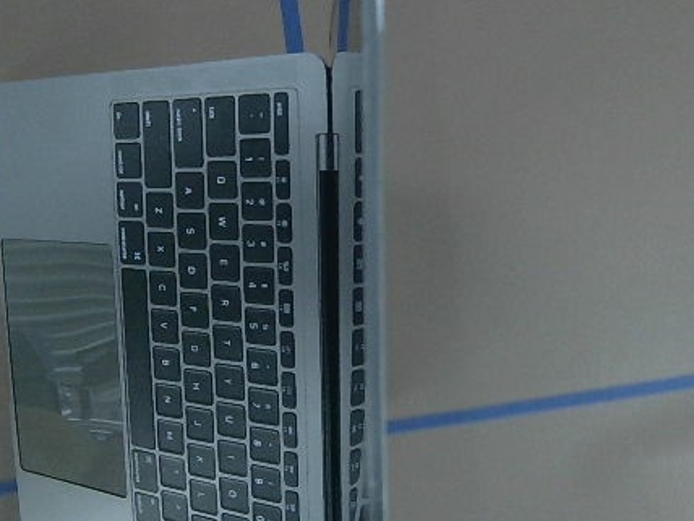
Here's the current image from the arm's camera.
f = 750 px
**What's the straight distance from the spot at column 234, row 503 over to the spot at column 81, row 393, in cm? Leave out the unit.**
10.8

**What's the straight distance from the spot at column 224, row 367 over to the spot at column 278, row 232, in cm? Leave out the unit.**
7.2

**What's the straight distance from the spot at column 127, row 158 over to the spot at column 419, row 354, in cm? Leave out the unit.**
21.5

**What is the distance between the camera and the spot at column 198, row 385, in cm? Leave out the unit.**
35.8

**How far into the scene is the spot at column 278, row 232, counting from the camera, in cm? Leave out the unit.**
32.6

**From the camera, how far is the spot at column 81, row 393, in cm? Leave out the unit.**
40.0

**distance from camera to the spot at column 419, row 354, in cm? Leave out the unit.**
47.2

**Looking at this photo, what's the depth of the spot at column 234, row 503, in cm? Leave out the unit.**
35.8

